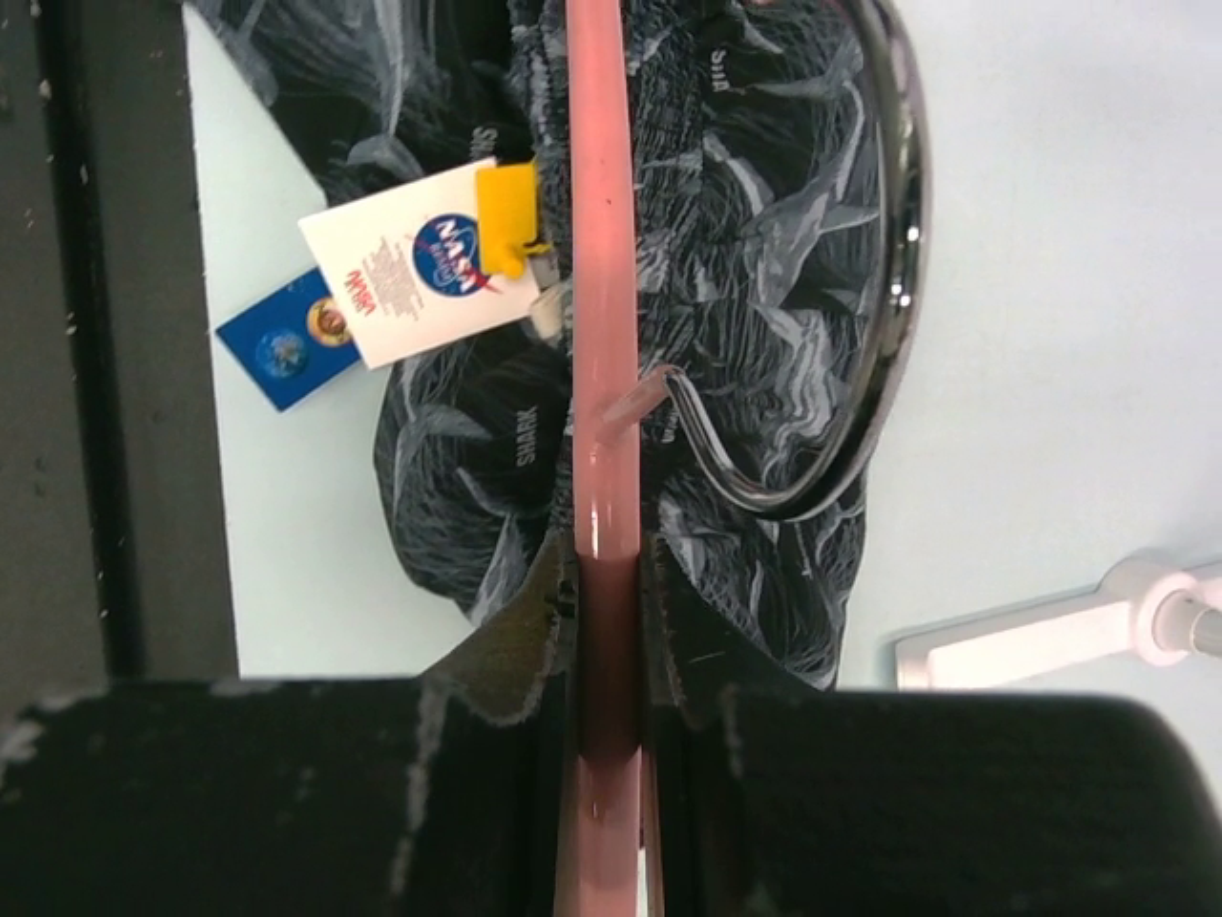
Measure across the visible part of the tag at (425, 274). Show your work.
Real size ~ 5.7 cm
Edges: (396, 187), (448, 343)
Size in pixels = sqrt((448 - 396)**2 + (343 - 187)**2) = 164 px
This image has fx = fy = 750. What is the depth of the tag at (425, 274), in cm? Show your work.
Depth = focal length * real size / size in pixels = 750 * 5.7 / 164 = 26.1 cm
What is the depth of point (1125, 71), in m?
0.391
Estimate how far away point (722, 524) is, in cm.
28.3
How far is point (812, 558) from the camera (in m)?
0.307
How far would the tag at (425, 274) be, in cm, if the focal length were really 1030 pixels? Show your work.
Depth = focal length * real size / size in pixels = 1030 * 5.7 / 164 = 35.8 cm
